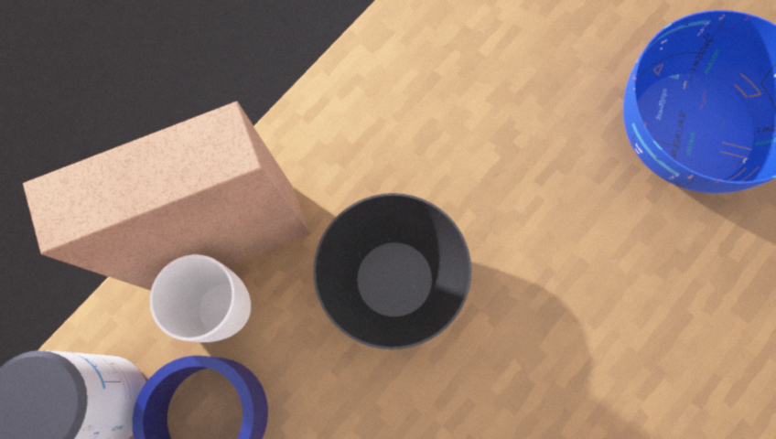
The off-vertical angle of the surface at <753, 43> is 8 deg.
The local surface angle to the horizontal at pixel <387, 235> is 57 deg.
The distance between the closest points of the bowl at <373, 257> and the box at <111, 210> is 2.3cm.
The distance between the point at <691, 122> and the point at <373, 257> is 30.6cm.
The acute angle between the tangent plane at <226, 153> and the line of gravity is 90 deg.
